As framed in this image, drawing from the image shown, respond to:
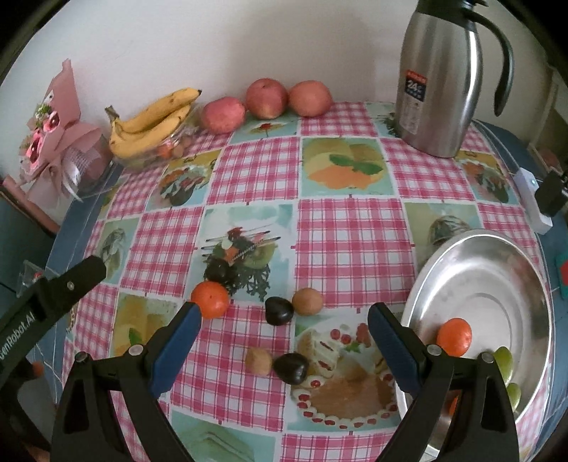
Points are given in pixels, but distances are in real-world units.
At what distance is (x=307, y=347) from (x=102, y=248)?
1.202 feet

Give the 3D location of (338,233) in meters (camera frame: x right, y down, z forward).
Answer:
(0.058, -0.011, 0.220)

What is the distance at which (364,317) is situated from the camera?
179 millimetres

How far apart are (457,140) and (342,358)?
32.7 cm

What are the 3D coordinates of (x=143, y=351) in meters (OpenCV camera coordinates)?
(-0.054, 0.041, 0.064)

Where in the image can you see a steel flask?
(440, 78)

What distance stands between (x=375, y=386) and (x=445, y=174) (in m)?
0.28

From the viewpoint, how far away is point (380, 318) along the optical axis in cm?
9.3

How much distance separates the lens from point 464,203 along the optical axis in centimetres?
20.3

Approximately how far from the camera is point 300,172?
0.27 metres

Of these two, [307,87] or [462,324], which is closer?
[462,324]

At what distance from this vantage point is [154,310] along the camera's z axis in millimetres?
218

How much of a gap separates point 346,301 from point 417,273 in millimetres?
79

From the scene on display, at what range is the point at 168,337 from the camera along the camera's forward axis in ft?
0.25

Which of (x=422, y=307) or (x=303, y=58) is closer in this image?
(x=422, y=307)

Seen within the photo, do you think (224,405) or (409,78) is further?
(409,78)

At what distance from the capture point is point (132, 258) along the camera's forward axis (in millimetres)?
260

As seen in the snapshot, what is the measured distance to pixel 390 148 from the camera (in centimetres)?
26.3
